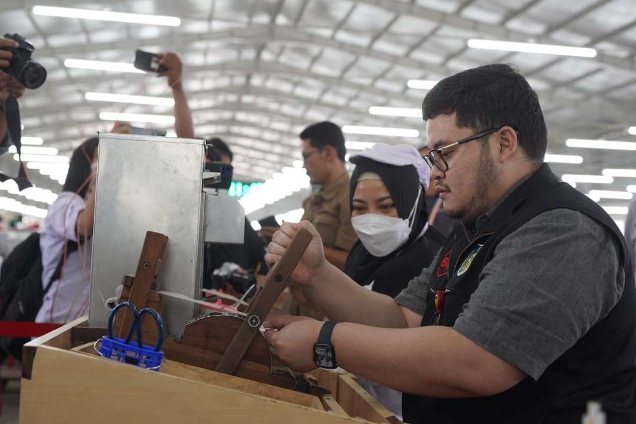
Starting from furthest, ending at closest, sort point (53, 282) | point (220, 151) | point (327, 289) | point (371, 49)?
point (371, 49)
point (220, 151)
point (53, 282)
point (327, 289)

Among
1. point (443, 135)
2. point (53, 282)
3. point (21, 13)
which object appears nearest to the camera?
point (443, 135)

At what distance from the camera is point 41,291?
2.73 meters

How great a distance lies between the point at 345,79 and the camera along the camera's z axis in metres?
14.8

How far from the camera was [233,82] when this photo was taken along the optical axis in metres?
17.4

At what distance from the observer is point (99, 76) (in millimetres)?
13398

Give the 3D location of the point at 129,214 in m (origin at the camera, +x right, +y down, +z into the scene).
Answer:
(-0.40, 0.01, 1.35)

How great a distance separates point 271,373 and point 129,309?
11.3 inches

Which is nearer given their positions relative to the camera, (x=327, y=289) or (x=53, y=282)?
(x=327, y=289)

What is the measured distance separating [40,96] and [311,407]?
50.1 feet

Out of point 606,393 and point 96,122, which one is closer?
point 606,393

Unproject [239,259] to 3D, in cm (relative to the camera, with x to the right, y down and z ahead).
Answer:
(-45, 28, 367)

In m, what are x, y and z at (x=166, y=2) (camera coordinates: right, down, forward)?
(-2.58, -3.58, 10.75)

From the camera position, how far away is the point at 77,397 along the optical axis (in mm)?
961

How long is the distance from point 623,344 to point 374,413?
18.5 inches

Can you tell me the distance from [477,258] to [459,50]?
11.1 metres

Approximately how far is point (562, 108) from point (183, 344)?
14273 millimetres

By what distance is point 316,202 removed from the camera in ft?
10.9

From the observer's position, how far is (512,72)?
1.31 m

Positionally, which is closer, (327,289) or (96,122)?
(327,289)

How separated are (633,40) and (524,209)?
1008 cm

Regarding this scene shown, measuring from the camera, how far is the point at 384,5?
996 cm

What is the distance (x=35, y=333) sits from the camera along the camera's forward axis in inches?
91.0
